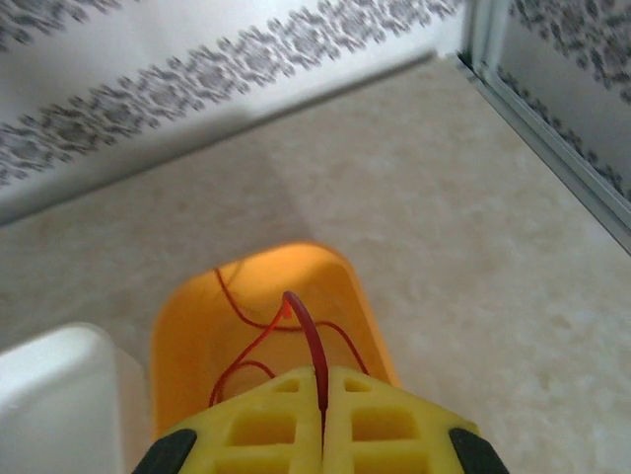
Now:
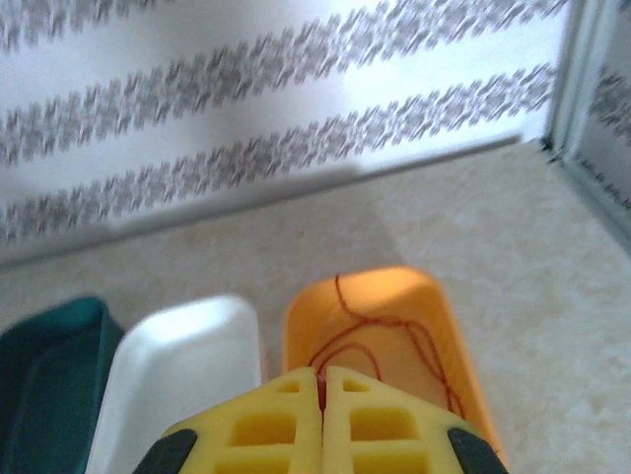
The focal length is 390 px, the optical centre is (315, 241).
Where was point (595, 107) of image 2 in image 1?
[516, 6]
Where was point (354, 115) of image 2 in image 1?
[224, 43]
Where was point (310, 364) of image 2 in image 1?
[200, 383]
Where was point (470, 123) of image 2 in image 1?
[378, 40]
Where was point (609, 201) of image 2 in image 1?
[537, 121]
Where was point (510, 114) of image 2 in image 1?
[421, 24]
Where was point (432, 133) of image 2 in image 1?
[333, 57]
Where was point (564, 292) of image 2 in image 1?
[499, 241]
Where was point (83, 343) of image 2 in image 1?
out of view
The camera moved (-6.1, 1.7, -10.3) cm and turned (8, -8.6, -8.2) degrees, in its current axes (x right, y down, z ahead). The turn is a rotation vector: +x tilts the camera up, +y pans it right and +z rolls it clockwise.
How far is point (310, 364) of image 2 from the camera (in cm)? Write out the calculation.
In image 1: (200, 383)
Lens distortion: small
Corrected for the turn = (200, 383) rotated by (-8, 8.6, 8.2) degrees = (233, 427)
Disparity in x = 233 - 310 = -77 px
Pixels from centre = 233 - 315 = -82 px
Depth = (focal length * move right - pixels from centre * move ahead) / disparity = (390 * (-6.1) - (-82) * (-10.3)) / (-77) = (-2379 - 844.6) / (-77) = -3223.6 / (-77) = 41.9 cm
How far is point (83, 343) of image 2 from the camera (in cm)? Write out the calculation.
In image 1: out of view, so can't triangulate
Estimated depth: about 52.2 cm
